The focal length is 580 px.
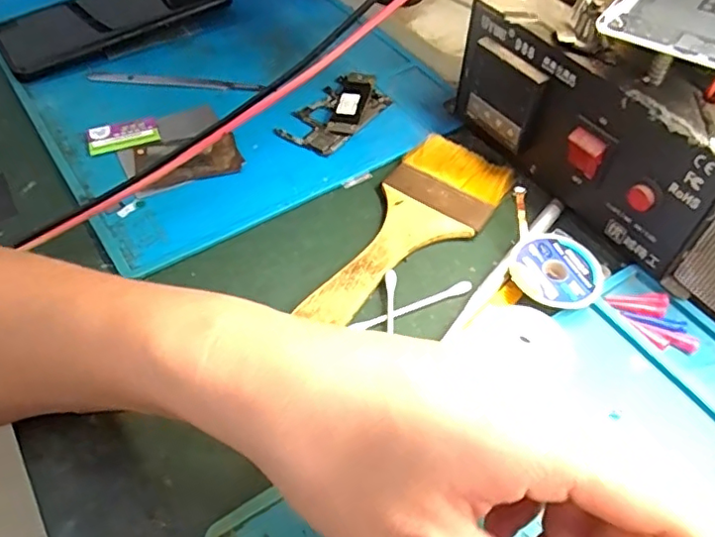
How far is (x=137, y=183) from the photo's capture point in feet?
0.950

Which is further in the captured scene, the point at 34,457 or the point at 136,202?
the point at 136,202

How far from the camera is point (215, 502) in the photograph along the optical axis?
0.230 metres

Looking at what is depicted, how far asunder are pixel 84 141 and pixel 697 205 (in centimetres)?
34.1

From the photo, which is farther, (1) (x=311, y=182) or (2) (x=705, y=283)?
(1) (x=311, y=182)

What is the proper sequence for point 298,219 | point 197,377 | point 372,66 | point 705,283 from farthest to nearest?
1. point 372,66
2. point 298,219
3. point 705,283
4. point 197,377

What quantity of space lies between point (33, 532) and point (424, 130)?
967 mm

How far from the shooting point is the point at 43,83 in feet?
1.317

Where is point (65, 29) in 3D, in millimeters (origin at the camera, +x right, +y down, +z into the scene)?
(-238, -195, 471)

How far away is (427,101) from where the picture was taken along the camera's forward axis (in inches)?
15.32

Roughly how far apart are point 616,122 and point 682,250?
2.72 inches

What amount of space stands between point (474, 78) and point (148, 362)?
24.9 centimetres

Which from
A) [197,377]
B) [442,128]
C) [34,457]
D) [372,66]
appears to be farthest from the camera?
[372,66]

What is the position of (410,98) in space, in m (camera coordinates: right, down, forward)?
(0.036, -0.116, 0.394)

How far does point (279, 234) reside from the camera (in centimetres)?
32.1

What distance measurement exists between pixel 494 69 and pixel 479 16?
0.095 ft

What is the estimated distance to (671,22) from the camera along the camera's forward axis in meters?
0.245

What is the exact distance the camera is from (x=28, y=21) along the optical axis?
451 mm

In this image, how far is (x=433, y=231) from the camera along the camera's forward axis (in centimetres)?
31.7

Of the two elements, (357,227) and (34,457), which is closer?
(34,457)

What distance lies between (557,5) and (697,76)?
87mm

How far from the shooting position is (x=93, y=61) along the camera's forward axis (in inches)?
16.40

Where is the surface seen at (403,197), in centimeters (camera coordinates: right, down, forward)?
(2.6, -4.1, 33.0)
